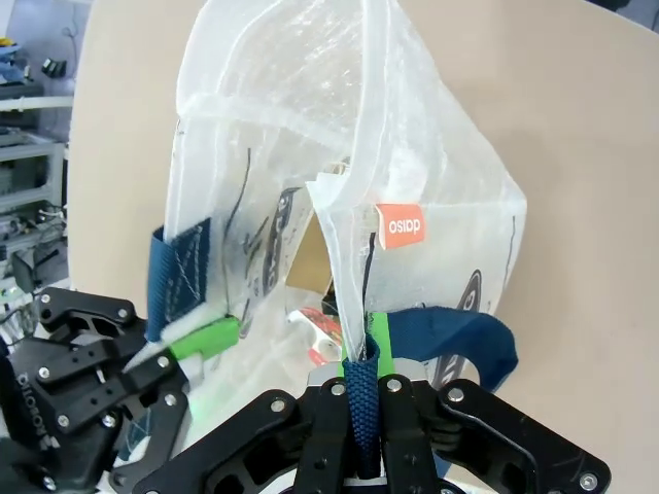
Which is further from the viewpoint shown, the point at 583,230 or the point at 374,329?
the point at 583,230

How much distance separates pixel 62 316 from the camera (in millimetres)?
150

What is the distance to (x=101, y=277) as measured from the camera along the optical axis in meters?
0.54

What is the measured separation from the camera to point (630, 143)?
25.4cm

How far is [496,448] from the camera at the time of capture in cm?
7.9

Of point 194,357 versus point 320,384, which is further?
point 194,357

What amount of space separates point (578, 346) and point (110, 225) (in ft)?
2.08

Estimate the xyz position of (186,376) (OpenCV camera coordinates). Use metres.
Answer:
(-0.069, 0.057, 0.159)

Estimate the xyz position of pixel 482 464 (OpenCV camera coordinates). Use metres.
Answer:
(0.040, 0.058, 0.086)

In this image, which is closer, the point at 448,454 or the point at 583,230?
the point at 448,454

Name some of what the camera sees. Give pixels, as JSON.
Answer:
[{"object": "orange tag", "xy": [399, 224]}]

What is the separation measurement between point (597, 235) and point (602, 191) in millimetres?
40

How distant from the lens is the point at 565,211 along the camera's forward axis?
0.29 metres

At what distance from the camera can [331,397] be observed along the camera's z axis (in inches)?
4.02

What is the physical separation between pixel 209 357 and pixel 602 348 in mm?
359

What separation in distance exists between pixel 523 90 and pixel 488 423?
0.30 m

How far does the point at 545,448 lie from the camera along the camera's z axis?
0.07 m

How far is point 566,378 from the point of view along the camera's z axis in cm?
32.1
